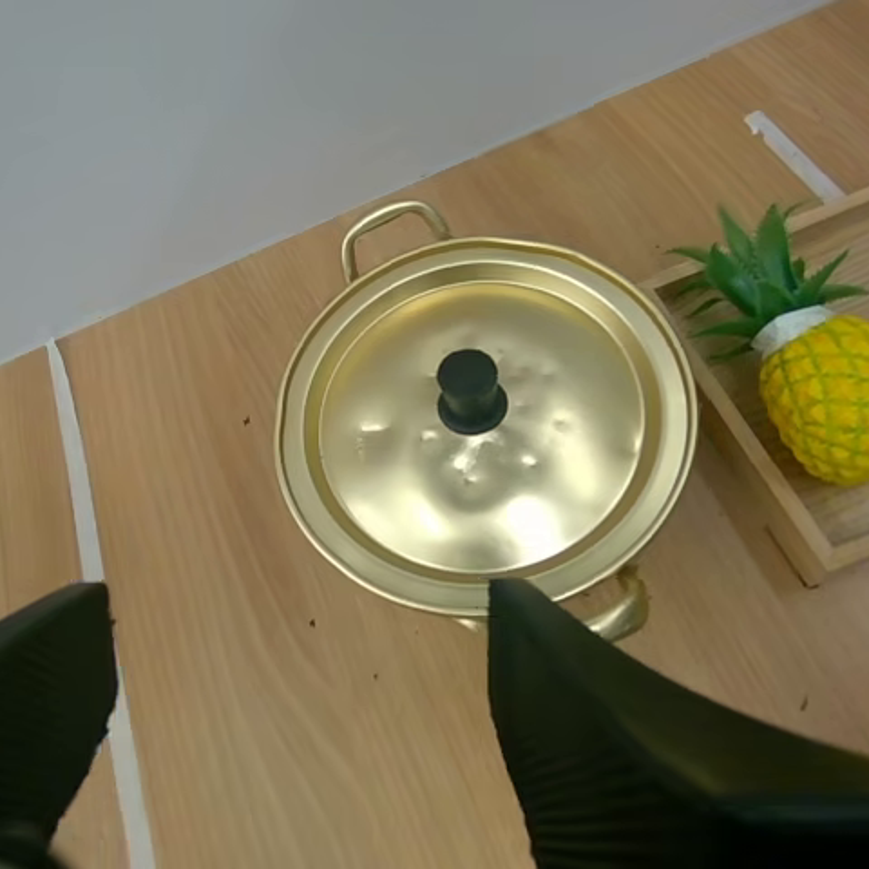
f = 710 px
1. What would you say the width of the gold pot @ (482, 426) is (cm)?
16.9 cm
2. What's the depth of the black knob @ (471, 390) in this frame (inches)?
10.3 in
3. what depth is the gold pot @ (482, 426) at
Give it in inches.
10.9 in
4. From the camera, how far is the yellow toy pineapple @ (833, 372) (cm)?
27.3 cm
